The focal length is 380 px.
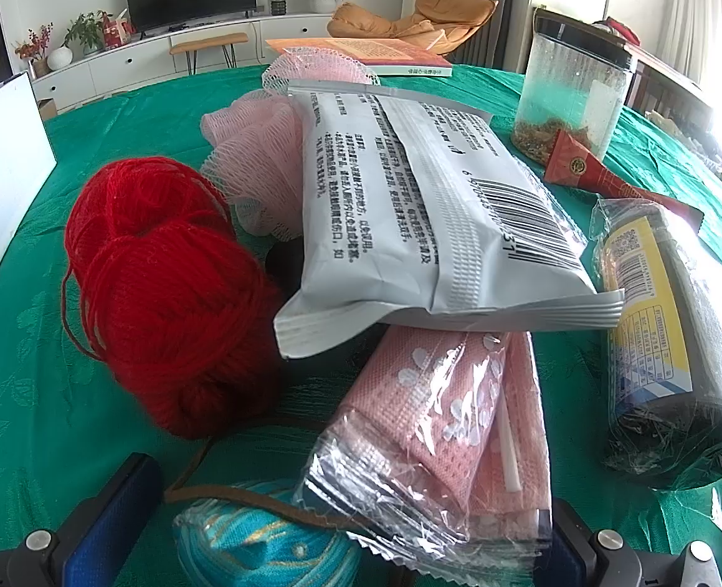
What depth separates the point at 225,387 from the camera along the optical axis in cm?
9.2

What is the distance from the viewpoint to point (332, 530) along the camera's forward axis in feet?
0.209

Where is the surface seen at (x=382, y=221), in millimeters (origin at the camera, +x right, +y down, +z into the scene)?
(4, -14, 76)

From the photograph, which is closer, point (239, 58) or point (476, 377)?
point (476, 377)

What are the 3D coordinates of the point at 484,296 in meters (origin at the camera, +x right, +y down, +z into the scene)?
(0.024, 0.000, 0.071)

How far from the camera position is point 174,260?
87 millimetres

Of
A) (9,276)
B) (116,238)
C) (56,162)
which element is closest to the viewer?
(116,238)

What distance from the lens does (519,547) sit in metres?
0.066

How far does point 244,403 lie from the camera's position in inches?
3.91

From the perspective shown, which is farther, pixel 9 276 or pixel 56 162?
pixel 56 162

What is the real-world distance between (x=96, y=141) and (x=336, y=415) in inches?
14.11

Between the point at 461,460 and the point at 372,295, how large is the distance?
39 millimetres

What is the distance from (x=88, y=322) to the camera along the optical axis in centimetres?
9.0

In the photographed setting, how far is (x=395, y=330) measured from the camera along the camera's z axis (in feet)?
0.267

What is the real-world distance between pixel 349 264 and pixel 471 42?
273.9 cm

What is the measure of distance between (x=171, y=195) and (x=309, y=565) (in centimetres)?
11.4

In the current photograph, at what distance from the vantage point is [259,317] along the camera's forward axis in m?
0.095

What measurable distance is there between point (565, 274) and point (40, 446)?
0.172m

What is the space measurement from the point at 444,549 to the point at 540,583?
0.099 ft

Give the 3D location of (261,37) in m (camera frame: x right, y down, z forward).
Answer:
(-0.595, -1.745, 2.089)

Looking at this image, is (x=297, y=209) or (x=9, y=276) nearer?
(x=297, y=209)

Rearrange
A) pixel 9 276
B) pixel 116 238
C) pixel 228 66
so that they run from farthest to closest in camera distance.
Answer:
pixel 228 66
pixel 9 276
pixel 116 238

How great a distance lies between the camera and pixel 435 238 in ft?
0.244
